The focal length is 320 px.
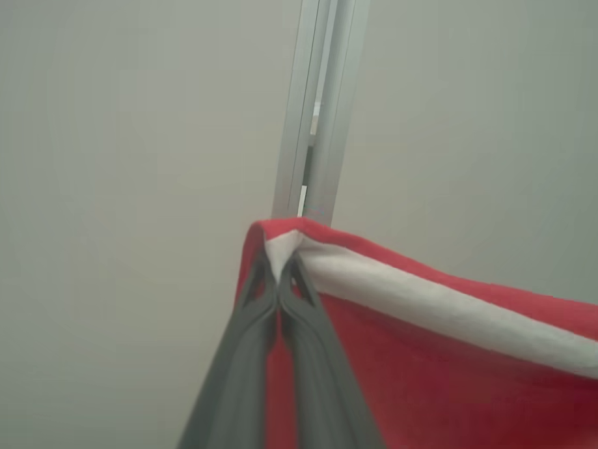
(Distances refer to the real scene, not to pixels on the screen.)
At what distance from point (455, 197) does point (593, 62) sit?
24.9 centimetres

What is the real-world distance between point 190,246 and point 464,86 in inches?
13.88

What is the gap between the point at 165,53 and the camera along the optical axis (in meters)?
0.289

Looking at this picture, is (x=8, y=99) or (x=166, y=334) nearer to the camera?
(x=8, y=99)

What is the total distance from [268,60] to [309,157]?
0.106m

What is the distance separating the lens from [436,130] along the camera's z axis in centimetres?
37.2

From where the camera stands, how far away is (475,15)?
35.6 cm

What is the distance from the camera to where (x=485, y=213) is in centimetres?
40.5

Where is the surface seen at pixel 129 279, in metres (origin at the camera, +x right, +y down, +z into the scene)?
(-0.172, 0.057, 0.319)

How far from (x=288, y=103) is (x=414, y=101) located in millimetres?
143

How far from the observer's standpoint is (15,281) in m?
0.292

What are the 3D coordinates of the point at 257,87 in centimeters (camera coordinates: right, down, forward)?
(-4.2, -13.6, 31.7)

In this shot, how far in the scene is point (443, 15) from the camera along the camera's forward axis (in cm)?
34.9

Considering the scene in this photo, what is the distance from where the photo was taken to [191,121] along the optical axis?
12.08 inches

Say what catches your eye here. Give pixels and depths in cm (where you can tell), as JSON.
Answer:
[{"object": "pale metal rail", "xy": [321, 96], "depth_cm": 34.4}, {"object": "garment", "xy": [451, 376]}]

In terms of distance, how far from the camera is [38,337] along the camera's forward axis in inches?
12.07

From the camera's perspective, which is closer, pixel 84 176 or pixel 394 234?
pixel 84 176
